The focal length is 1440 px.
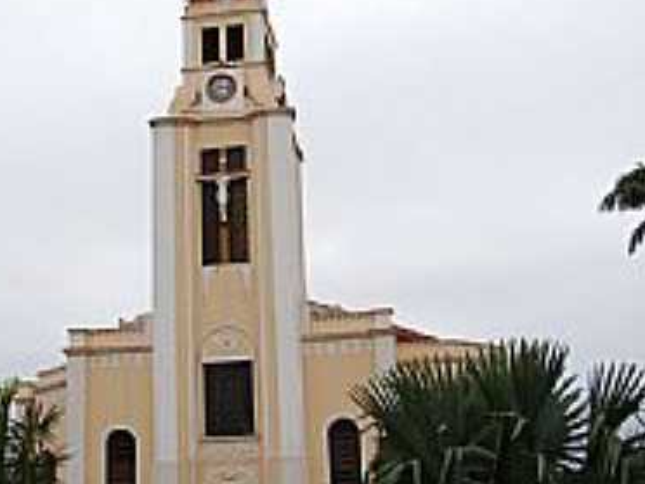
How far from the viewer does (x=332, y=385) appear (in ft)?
128

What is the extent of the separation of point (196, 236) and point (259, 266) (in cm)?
207

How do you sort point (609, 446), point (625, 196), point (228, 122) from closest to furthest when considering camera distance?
point (609, 446) < point (625, 196) < point (228, 122)

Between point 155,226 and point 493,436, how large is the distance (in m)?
26.7

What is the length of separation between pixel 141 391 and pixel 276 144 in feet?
25.7

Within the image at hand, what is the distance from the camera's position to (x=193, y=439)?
38.9 metres

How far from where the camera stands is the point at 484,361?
15.4 metres

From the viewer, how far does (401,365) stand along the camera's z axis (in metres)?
15.9

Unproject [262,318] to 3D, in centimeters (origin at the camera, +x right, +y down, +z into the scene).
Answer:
(-164, 209, 3940)

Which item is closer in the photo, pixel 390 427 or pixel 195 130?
pixel 390 427

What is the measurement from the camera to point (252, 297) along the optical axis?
39759 mm

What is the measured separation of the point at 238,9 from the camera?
42.5 meters

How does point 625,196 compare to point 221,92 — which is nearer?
point 625,196

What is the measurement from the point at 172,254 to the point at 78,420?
529 centimetres

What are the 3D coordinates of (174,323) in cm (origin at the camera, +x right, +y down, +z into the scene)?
(-410, 226, 3965)

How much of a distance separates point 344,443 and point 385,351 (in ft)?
8.90

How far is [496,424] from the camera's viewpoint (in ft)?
48.4

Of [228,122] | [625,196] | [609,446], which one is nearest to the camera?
[609,446]

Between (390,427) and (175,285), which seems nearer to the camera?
(390,427)

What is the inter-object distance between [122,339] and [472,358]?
84.0ft

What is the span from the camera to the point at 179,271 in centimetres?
4010

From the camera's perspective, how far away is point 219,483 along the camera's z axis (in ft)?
126

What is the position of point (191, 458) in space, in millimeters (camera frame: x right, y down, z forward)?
(-3530, 5850, 38661)
